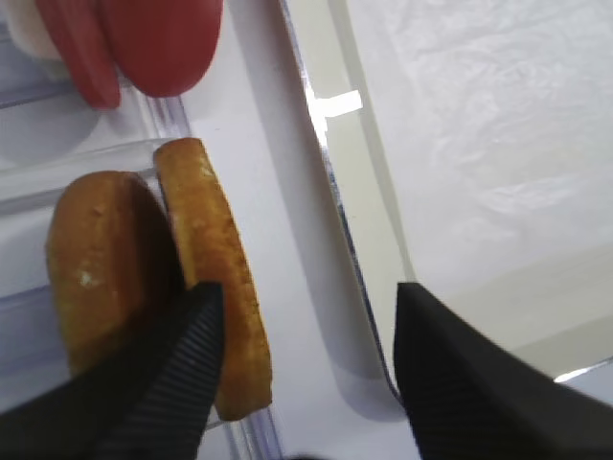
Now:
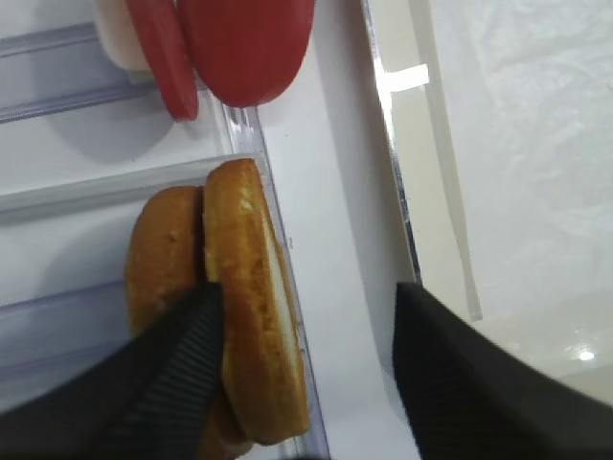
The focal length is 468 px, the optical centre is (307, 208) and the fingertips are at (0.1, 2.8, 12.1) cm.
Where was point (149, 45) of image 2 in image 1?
[55, 28]
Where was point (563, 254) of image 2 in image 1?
[492, 232]
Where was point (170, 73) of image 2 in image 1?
[81, 57]
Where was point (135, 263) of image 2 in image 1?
[57, 238]
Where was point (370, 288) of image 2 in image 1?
[311, 274]
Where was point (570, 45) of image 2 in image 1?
[480, 34]
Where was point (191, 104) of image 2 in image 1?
[109, 94]
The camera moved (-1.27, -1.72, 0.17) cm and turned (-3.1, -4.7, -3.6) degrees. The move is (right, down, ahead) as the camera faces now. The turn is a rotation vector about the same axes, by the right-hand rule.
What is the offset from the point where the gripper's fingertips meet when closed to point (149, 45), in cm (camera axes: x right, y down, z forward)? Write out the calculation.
In image 1: (55, 28)
Lens distortion: small
Corrected for the turn = (55, 28) rotated by (3.1, 4.7, 3.6) degrees = (110, -8)
Shift in y = -8 − 45 = -53 px
Pixels from centre = -8 − 208 = -216 px
Depth = (focal length × move down − pixels from centre × move ahead) / shift = (468 × (-1.72) − (-216) × 0.17) / (-53) = (-804.96 − (-36.72)) / (-53) = -768.24 / (-53) = 14.5 cm
Right of the camera = (x − centre x) × depth / focal length = (149 − 307) × 14.5 / 468 = -4.9 cm
Down from the camera = (y − centre y) × depth / focal length = (45 − 208) × 14.5 / 468 = -5.1 cm
From the fingertips = (right, down, depth) − fingertips = (-4.9, -5.1, 14.5) − (0.1, 2.8, 12.1) = (-5.0, -7.9, 2.4) cm
Would the fingertips close on that exact spot? no
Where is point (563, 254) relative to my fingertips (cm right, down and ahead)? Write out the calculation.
In image 1: (492, 232)
Lens distortion: small
Corrected for the turn = (492, 232) rotated by (3.1, 4.7, 3.6) degrees = (536, 220)
Shift in y = 220 − 254 = -34 px
Pixels from centre = 220 − 208 = 12 px
Depth = (focal length × move down − pixels from centre × move ahead) / shift = (468 × (-1.72) − 12 × 0.17) / (-34) = (-804.96 − 2.04) / (-34) = -807 / (-34) = 23.7 cm
Right of the camera ≈ 12.8 cm
Down from the camera ≈ 2.3 cm
From the fingertips = (right, down, depth) − fingertips = (12.8, 2.3, 23.7) − (0.1, 2.8, 12.1) = (12.7, -0.5, 11.6) cm
Would the fingertips close on that exact spot? no
